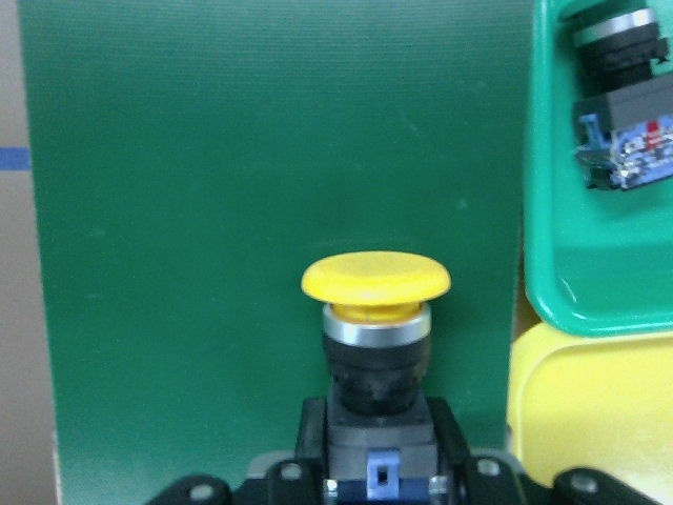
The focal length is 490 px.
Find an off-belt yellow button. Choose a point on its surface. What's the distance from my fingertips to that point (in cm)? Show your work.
Where the fingertips would meet: pixel (374, 428), depth ≈ 16.0 cm
Off-belt yellow button: pixel (372, 286), depth ≈ 12.5 cm
Ahead = object depth − fingertip depth = 12.5 − 16.0 = -3.5 cm
Right of the fingertips ≈ -0.3 cm
Down from the fingertips ≈ -4.9 cm
Distance = √(ahead² + right² + down²) = √((-3.5)² + (-0.3)² + (-4.9)²) = 6.0 cm
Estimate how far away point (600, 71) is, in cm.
19.5
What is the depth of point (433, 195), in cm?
15.4
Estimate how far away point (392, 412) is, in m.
0.133
